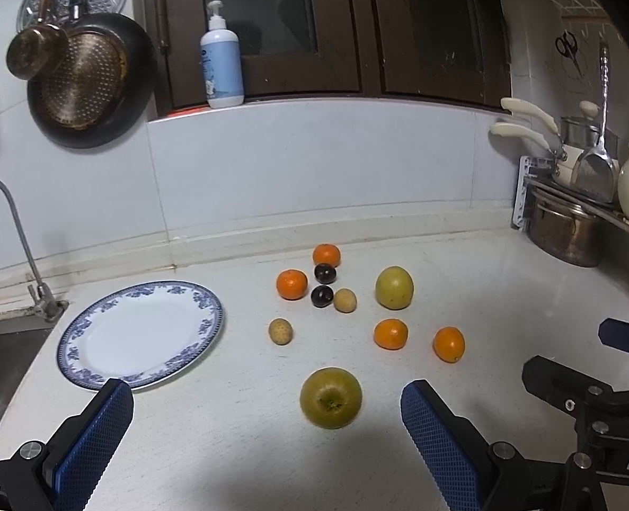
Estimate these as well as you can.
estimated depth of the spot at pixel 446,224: 24.1 inches.
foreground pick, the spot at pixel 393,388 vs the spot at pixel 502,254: The spot at pixel 393,388.
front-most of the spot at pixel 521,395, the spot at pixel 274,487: The spot at pixel 274,487.
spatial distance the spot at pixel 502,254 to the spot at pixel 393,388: 15.7 inches.
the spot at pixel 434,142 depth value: 21.8 inches.
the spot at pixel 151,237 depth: 19.7 inches.
